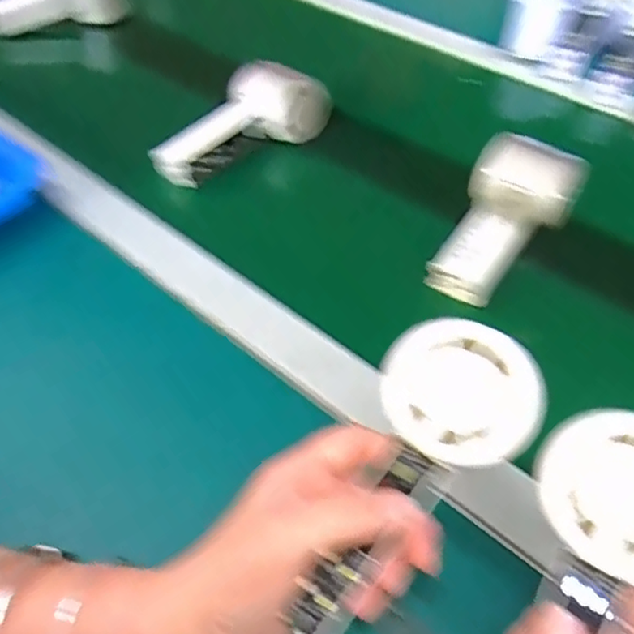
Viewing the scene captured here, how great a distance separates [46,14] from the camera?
82.7 cm

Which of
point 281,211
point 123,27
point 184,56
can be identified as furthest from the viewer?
point 184,56

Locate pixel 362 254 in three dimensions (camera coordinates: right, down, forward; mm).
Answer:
(50, -68, 700)

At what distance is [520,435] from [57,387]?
40.5 cm

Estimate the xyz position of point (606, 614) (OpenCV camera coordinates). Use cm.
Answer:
(10.7, 11.0, 23.6)

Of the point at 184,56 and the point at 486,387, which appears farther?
the point at 184,56

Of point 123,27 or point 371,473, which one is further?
point 123,27

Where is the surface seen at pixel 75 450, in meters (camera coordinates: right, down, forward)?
(-0.224, 0.124, 0.592)

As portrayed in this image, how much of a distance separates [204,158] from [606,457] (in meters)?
0.406

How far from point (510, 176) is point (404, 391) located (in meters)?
0.291

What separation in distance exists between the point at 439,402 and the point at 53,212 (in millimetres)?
360

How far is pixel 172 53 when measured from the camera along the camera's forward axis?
106.6 centimetres

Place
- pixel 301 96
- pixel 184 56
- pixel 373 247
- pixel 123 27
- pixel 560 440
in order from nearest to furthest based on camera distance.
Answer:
pixel 560 440
pixel 301 96
pixel 373 247
pixel 123 27
pixel 184 56

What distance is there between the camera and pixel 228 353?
0.650m

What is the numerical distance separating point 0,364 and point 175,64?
78.4 cm

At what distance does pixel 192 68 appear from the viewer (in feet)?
3.786

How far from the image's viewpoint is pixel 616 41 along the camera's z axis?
2.161ft

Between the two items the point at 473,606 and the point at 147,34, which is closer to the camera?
the point at 473,606

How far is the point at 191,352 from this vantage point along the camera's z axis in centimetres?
61.2

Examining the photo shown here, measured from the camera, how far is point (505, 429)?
0.253 metres

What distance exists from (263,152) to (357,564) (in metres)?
0.403

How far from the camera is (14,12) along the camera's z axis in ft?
2.579
